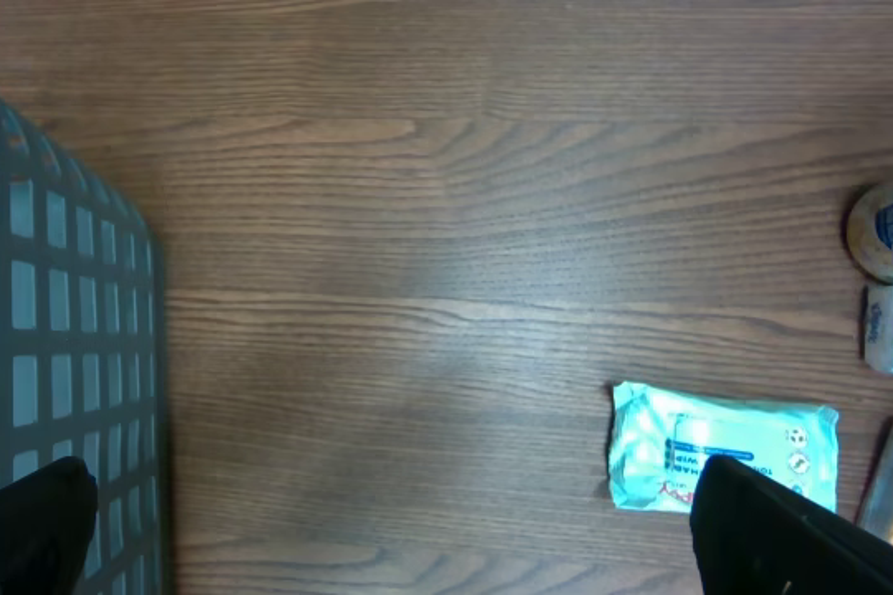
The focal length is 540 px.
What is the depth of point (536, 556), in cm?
33.5
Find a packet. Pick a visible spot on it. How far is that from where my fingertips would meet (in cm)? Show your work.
Where the fingertips would meet: pixel (372, 488), depth ≈ 9.5 cm
Packet: pixel (678, 428), depth ≈ 31.2 cm
Forward = object depth − fingertip depth = 31.2 − 9.5 = 21.7 cm
Right of the fingertips ≈ 17.7 cm
Down from the fingertips ≈ 4.2 cm
Straight-line distance = √(forward² + right² + down²) = √(21.7² + 17.7² + 4.2²) = 28.3 cm
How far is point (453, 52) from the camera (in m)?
0.37
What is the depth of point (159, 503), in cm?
32.3
